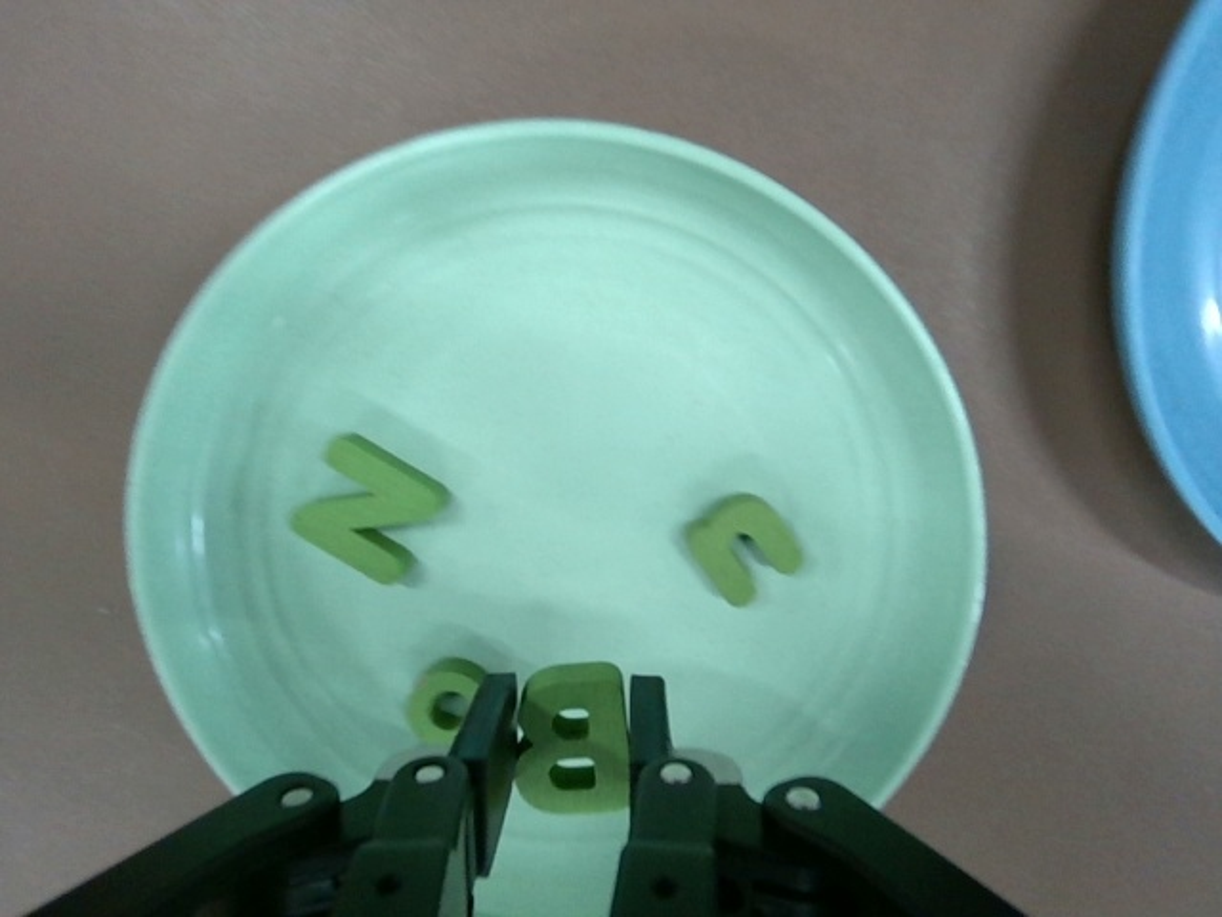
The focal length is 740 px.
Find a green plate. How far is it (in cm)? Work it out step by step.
Pixel: (554, 247)
Edges: (133, 449), (975, 467)
Size in pixels = sqrt((975 - 133)^2 + (467 - 449)^2) = 842 px
Actual size ≈ 18.7 cm
Distance = focal length * actual size / size in pixels = 740 * 18.7 / 842 = 16.4 cm
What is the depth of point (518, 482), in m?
0.189
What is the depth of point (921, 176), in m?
0.176
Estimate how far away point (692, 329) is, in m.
0.180
